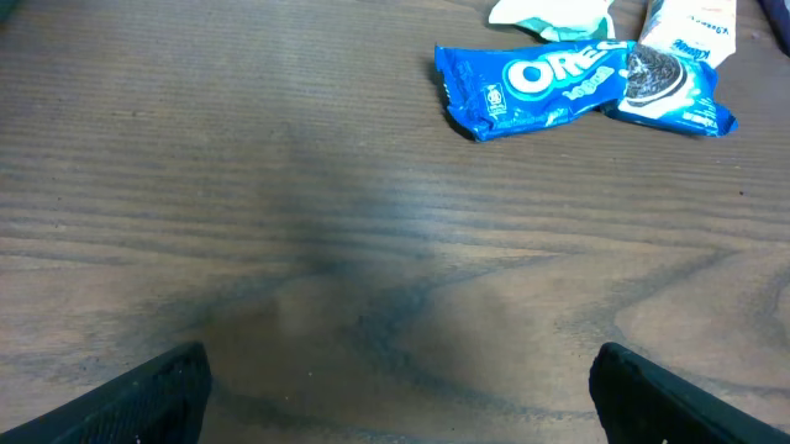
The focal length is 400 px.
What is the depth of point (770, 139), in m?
0.272
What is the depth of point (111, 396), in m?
0.068
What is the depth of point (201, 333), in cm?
16.1
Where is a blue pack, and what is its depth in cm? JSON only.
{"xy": [522, 90], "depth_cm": 21.6}
